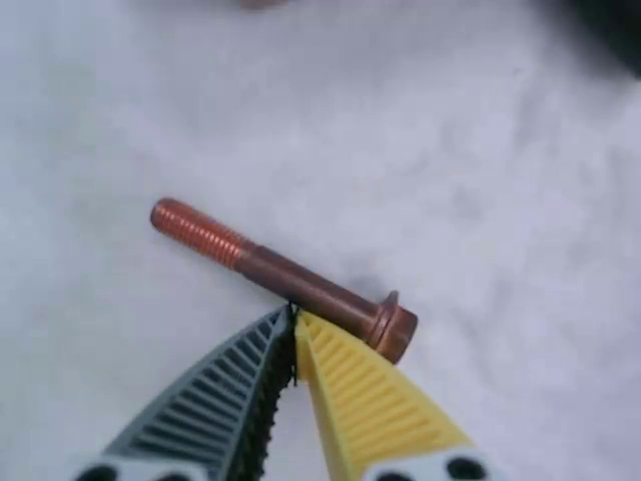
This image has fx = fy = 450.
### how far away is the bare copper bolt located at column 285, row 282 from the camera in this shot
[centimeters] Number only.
13.1

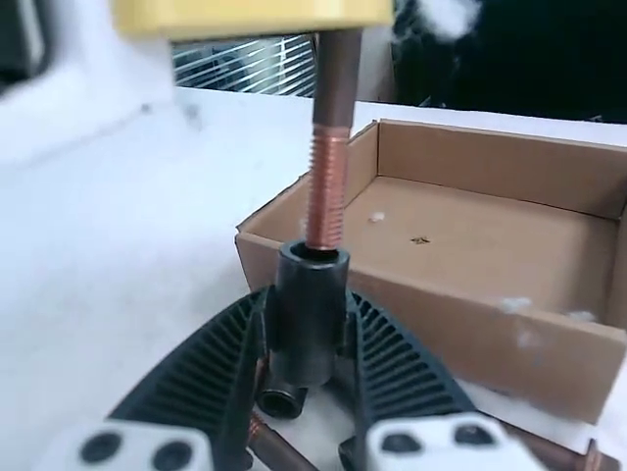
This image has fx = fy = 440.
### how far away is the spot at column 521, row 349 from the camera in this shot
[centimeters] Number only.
15.8

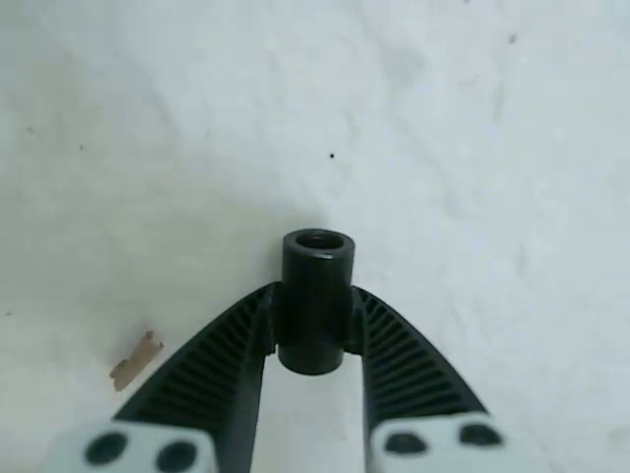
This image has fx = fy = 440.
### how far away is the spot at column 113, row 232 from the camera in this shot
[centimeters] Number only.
12.3

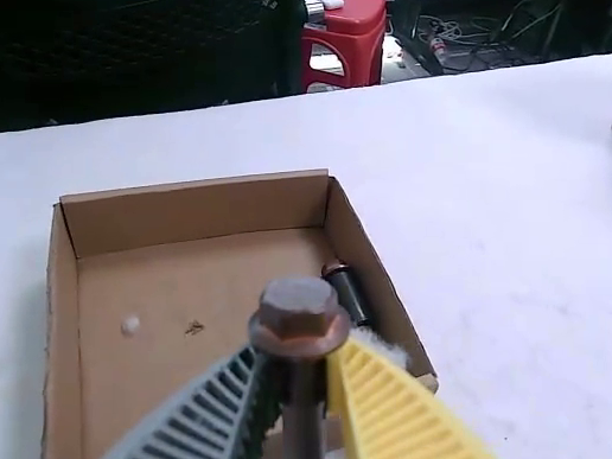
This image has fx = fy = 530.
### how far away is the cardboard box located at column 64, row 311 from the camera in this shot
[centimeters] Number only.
26.3

